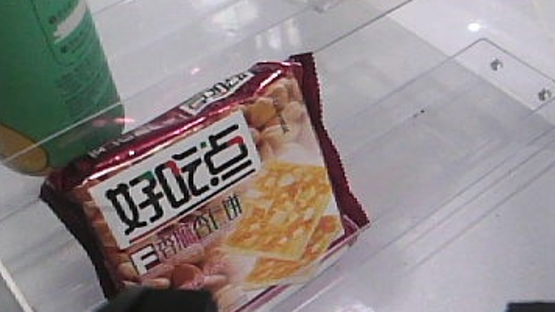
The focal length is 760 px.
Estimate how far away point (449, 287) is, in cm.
44.4
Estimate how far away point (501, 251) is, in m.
0.460
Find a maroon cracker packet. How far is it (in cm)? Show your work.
Position in the image: (226, 197)
Edges: (94, 265), (334, 145)
Size in pixels = sqrt((334 - 94)**2 + (265 - 145)**2) = 268 px
Real size ~ 13.8 cm
Distance from the camera = focal length * real size / size in pixels = 760 * 13.8 / 268 = 39.1 cm
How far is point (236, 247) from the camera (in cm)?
39.2
